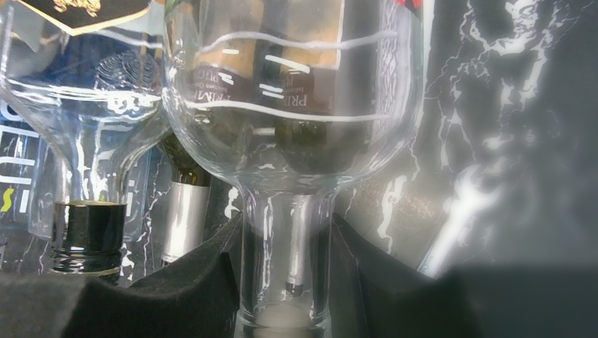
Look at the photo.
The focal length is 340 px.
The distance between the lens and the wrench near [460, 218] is 26.4 cm.
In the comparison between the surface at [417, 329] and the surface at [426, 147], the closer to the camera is the surface at [417, 329].
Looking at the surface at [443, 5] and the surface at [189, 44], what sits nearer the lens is the surface at [189, 44].
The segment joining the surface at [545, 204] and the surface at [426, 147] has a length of 9.7 cm.
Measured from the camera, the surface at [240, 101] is 10.1 cm away.
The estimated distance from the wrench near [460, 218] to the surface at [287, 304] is 19.5 cm.
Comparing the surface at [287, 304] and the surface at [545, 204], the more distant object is the surface at [545, 204].
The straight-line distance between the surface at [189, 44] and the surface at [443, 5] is 25.3 cm.
